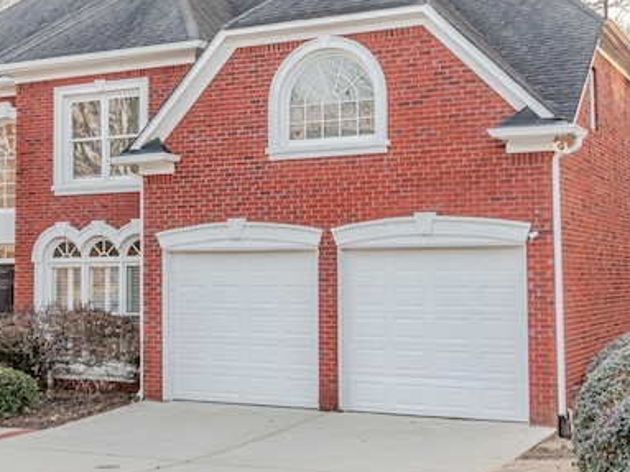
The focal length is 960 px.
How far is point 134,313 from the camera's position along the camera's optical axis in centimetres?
1604

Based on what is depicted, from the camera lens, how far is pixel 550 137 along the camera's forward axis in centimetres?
1211

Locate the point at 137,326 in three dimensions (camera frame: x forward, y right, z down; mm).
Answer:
(15520, -2890, 1472)

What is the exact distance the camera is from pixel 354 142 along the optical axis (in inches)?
526

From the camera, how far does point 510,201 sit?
40.9 feet

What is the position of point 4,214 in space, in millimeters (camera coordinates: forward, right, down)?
(18309, -6031, -413)

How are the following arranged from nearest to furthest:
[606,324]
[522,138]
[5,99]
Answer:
[522,138] → [606,324] → [5,99]

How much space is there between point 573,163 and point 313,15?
4.08 meters

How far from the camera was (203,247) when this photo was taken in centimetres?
1425

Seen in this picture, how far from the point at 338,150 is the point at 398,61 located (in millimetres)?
1466

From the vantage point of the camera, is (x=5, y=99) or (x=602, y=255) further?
(x=5, y=99)

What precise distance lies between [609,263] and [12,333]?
939 cm

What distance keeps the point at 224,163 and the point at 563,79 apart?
4889mm

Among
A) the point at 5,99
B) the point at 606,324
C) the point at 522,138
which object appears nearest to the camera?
the point at 522,138

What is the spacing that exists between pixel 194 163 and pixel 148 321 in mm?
2521

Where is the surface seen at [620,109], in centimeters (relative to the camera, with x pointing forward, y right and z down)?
(1654, 514, -214)

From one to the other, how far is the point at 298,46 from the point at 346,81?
842 mm

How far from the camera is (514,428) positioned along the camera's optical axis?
1207 cm

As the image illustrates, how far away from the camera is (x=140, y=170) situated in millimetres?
14617

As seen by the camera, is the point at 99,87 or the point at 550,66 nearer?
the point at 550,66

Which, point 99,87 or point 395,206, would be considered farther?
point 99,87

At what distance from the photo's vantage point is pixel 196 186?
14315 mm

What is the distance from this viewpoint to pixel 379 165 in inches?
519
